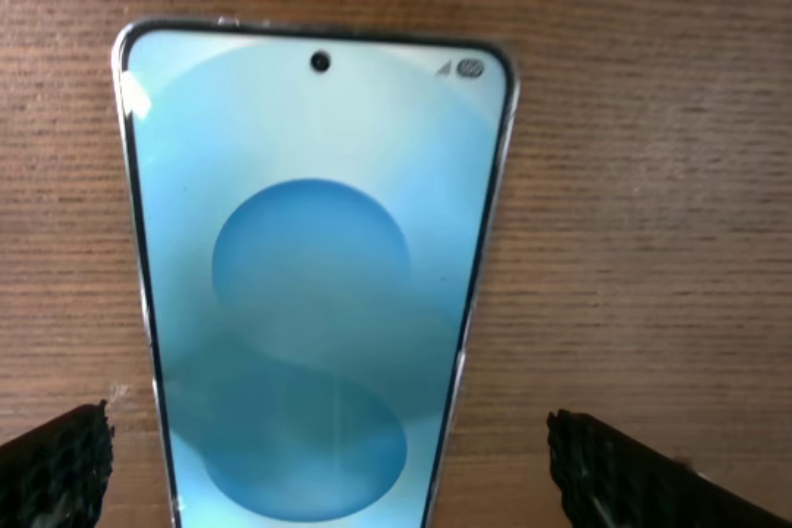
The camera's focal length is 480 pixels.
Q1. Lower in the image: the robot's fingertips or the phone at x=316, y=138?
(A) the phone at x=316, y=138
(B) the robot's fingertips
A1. B

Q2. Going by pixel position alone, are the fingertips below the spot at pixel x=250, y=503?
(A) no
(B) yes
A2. A

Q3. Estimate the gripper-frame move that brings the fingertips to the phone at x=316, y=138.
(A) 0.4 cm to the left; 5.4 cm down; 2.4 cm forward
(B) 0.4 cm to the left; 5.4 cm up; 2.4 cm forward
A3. B

